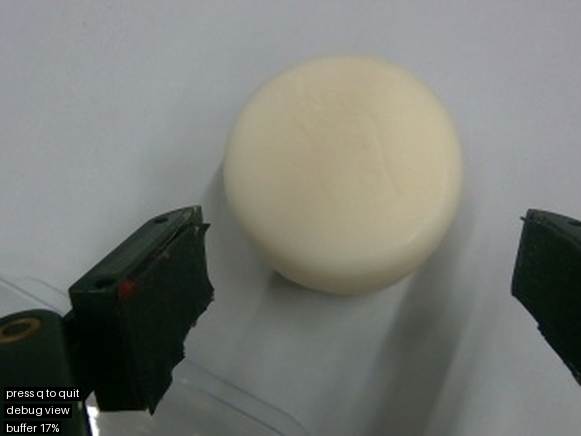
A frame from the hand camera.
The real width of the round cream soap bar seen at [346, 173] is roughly 6.1 cm.
